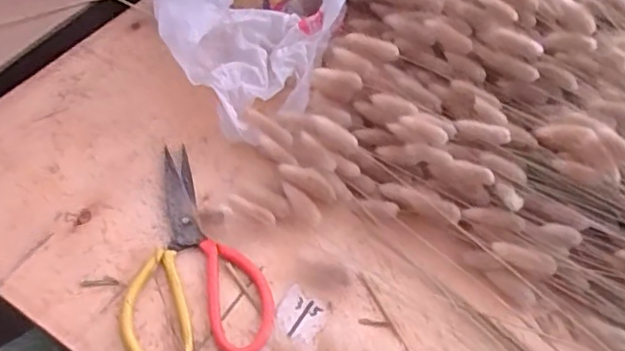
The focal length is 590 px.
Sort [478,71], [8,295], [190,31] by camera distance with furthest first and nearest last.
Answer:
[478,71]
[190,31]
[8,295]

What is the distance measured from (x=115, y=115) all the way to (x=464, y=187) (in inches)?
12.75

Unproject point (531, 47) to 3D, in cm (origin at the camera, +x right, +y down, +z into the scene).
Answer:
(19.0, -11.2, 52.1)

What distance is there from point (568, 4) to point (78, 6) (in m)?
0.479

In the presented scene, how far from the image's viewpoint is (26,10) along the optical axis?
1.904 ft

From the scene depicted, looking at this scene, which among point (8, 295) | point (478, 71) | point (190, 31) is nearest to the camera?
point (8, 295)

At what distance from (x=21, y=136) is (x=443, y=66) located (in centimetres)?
40.1

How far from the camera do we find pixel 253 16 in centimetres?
56.5

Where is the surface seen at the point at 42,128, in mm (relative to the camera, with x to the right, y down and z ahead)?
(-251, -44, 539)

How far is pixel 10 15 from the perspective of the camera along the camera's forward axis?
571 millimetres

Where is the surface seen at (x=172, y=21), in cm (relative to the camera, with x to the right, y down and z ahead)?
(-11.8, -13.0, 49.3)

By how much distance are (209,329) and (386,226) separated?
0.173 m

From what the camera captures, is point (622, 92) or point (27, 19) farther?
point (27, 19)

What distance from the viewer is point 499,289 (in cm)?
49.6

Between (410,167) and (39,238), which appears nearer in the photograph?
(39,238)

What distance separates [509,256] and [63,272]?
0.350 meters

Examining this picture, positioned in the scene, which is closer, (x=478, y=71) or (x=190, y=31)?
(x=190, y=31)

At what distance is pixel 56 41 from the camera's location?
0.588m

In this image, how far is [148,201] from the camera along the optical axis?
0.504 metres

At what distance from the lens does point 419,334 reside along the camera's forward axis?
473mm

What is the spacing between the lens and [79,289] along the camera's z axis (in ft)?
1.475

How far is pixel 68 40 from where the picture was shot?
599 millimetres

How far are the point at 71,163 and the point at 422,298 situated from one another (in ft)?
1.054
